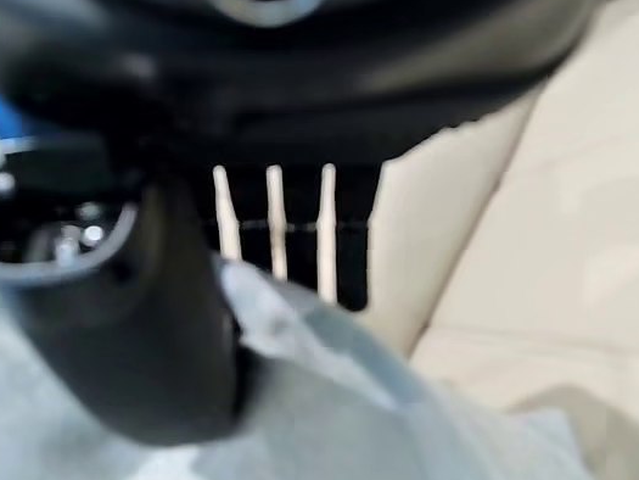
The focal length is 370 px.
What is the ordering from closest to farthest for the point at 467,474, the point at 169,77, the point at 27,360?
1. the point at 169,77
2. the point at 27,360
3. the point at 467,474

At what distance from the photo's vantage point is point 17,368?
65mm

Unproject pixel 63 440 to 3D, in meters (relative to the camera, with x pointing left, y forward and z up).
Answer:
(0.044, 0.060, -0.034)

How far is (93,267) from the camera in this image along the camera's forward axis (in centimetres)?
4.3

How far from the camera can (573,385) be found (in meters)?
0.23

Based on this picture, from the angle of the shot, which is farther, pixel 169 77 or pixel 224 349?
pixel 224 349

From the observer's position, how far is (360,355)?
3.78 inches

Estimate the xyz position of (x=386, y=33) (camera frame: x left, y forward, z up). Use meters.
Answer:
(-0.008, 0.048, 0.026)

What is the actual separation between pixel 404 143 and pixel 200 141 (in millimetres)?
38

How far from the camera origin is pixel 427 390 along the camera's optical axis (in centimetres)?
10.2

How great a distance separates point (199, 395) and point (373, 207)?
2.61 inches

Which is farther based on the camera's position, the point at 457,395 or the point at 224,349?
the point at 457,395

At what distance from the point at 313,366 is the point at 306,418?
12 mm

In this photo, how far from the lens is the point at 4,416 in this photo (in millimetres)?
58

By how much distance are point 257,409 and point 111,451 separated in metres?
0.03

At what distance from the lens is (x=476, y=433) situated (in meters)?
0.11

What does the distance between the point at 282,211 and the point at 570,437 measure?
0.686 ft

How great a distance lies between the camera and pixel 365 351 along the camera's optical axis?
9.7 centimetres

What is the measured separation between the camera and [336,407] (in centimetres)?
8.9

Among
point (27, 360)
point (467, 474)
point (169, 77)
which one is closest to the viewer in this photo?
point (169, 77)

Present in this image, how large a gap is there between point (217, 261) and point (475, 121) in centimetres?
6.5

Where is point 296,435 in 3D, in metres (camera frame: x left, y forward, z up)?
(0.005, 0.084, -0.045)
